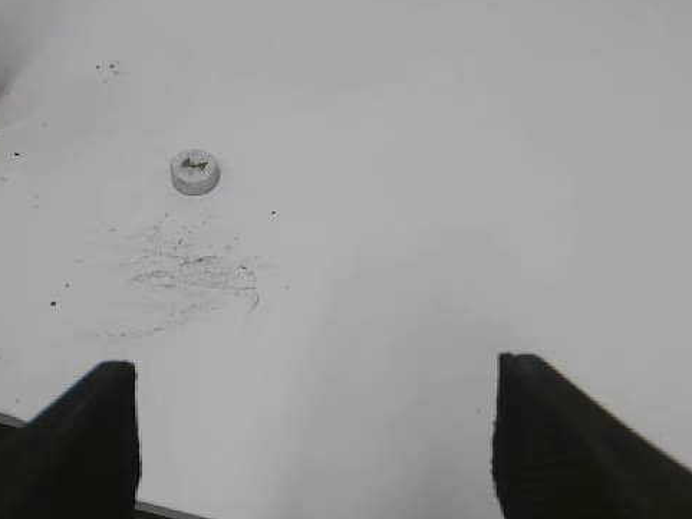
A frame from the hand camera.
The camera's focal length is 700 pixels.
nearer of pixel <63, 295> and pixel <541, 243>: Pixel <63, 295>.
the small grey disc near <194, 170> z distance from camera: 44.4 centimeters.
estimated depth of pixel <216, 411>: 36.4 centimeters.
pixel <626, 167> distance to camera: 50.1 centimeters.
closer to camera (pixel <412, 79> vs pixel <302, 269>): Pixel <302, 269>.
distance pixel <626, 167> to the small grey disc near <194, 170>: 29.8 centimeters.
